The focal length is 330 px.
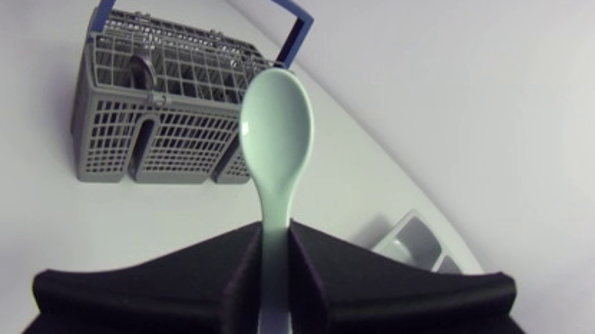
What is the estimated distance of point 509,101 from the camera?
0.576m

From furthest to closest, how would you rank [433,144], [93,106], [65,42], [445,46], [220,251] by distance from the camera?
[433,144] > [445,46] > [65,42] > [93,106] > [220,251]

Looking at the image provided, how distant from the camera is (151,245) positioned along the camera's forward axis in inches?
10.99

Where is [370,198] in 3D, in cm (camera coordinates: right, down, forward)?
(12.9, 5.6, 56.4)

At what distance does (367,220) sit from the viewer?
20.17 inches

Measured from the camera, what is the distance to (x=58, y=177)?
0.842 ft

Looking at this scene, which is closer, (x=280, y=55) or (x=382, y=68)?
(x=280, y=55)

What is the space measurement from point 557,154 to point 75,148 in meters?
0.833

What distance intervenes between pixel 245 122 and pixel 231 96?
0.652ft

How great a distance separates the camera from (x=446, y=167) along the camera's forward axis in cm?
68.8

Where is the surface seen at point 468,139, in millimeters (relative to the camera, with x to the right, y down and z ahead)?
(376, -54, 647)

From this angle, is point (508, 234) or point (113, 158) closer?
point (113, 158)

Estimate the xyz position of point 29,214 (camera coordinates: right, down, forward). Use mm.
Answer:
(-235, 48, 215)

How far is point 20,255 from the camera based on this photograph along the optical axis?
0.189m

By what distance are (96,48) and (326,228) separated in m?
0.353

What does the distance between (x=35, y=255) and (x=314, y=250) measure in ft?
0.850

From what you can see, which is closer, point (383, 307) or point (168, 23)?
point (383, 307)

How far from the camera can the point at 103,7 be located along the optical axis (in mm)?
211

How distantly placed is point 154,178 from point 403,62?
1.908 feet

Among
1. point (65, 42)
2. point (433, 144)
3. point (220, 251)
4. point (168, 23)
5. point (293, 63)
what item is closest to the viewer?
point (220, 251)

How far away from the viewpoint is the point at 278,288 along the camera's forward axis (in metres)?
0.094

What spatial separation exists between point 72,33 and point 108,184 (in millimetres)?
296

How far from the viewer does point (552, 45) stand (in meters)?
0.487
